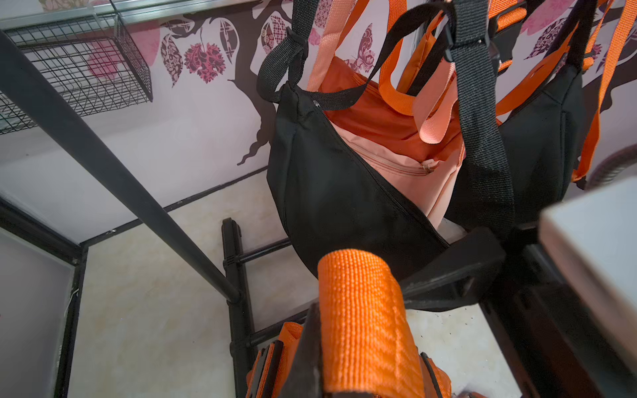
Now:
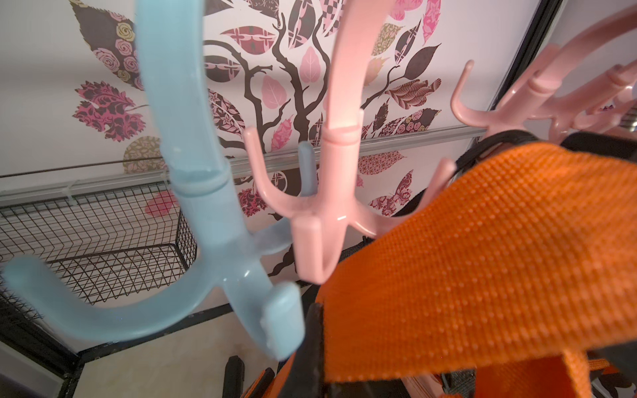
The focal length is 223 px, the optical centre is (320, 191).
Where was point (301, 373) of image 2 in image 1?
on the gripper
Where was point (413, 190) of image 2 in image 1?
[375, 53]
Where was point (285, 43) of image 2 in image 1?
out of view
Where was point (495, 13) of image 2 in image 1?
out of view
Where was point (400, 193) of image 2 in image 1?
[363, 56]
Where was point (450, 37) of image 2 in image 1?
out of view
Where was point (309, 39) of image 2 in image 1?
out of view
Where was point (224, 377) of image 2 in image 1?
[220, 231]
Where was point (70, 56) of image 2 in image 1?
out of view
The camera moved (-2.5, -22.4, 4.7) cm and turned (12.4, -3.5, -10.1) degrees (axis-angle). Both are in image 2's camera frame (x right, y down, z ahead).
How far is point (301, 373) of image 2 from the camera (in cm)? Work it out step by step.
In image 1: it moves with the camera, so can't triangulate
Depth ≈ 5.9 cm
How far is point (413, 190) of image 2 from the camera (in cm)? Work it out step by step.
In image 1: (375, 53)
Lens distortion: small, but non-square pixels can throw off triangulation
Depth ≈ 76.0 cm
